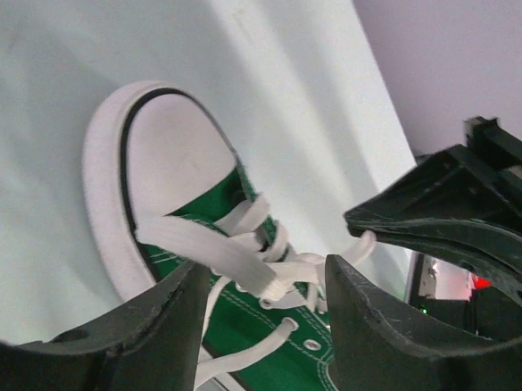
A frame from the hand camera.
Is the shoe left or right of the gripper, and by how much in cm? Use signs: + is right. -4.0
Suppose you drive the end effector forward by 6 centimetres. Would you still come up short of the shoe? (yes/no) No.
